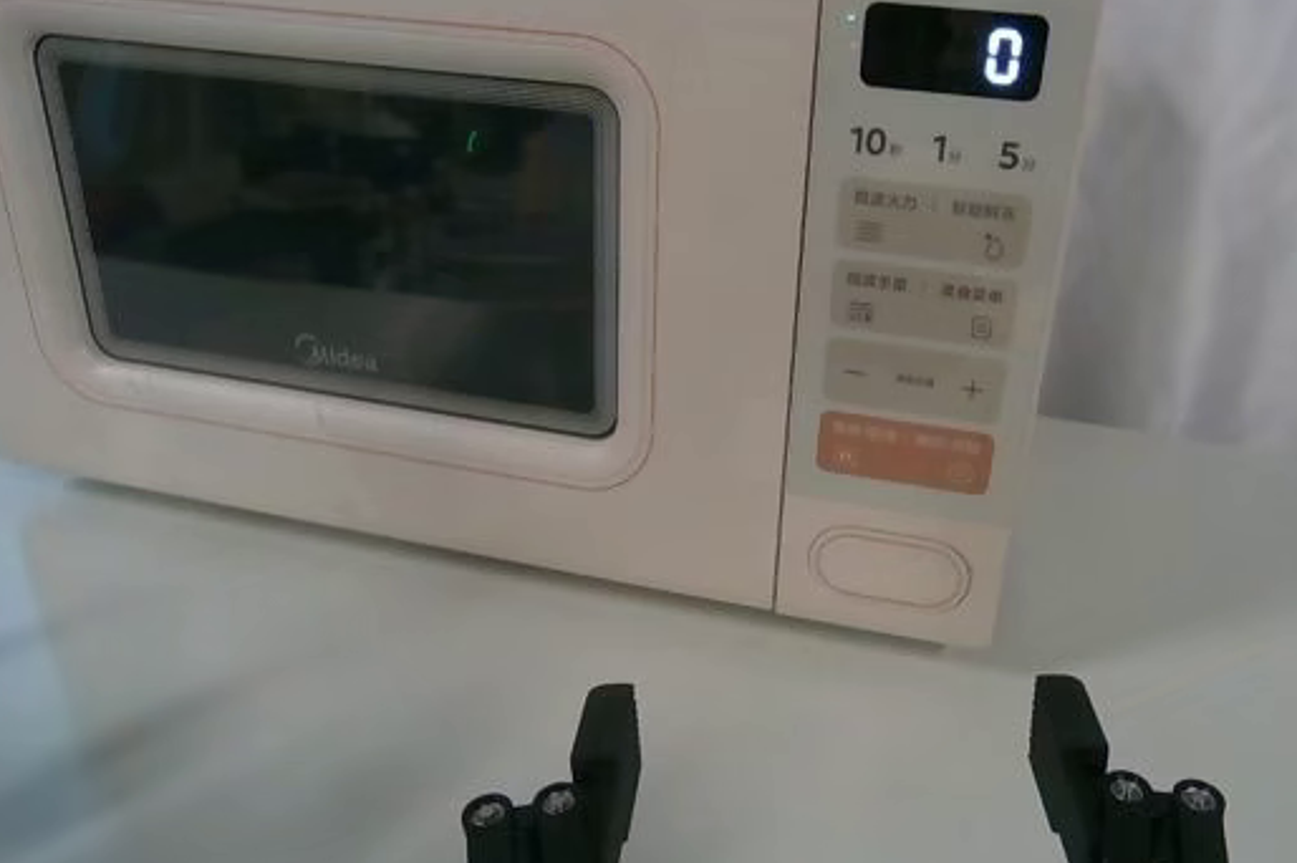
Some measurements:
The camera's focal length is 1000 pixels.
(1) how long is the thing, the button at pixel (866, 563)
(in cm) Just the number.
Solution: 5.6
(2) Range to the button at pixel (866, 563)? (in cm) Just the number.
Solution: 35.6
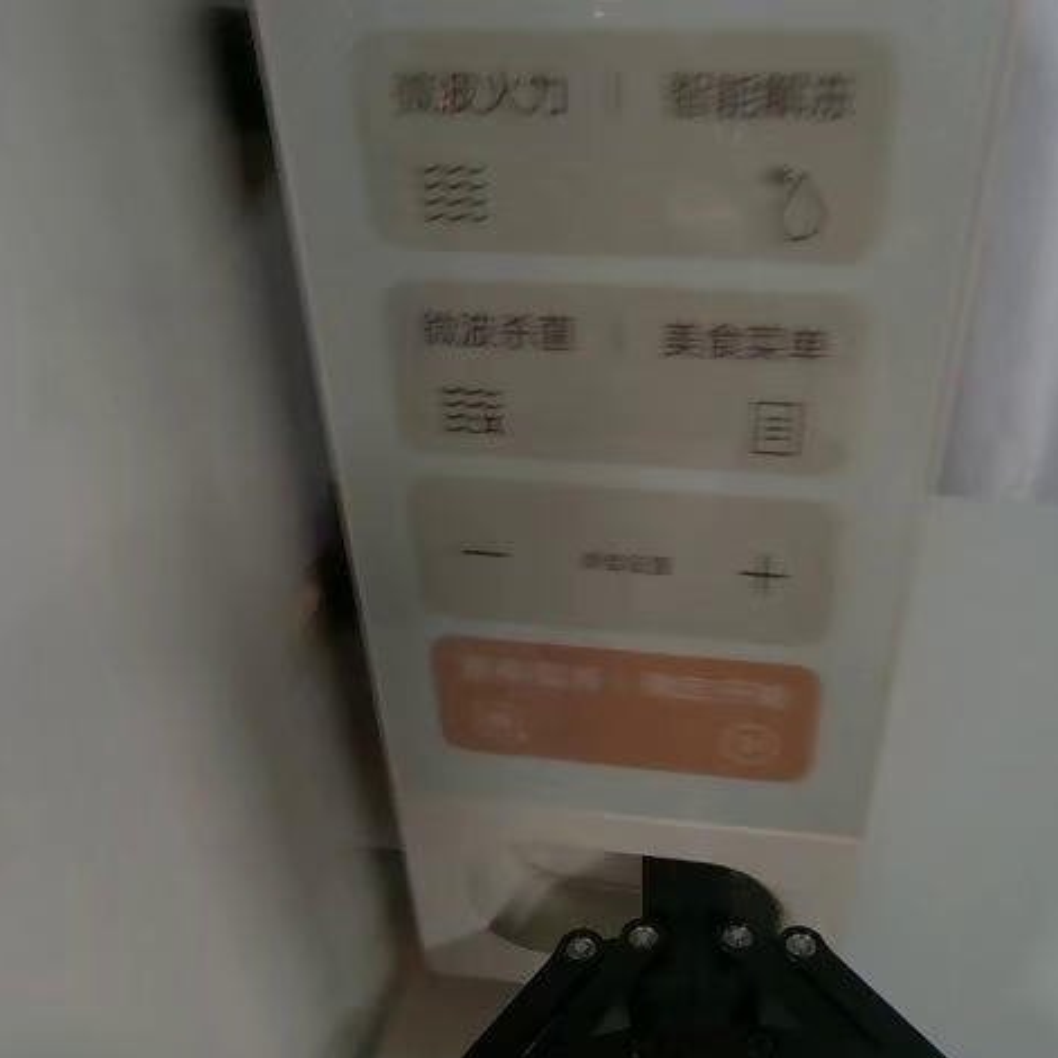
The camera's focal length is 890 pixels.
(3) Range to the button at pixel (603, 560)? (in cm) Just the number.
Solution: 12.2
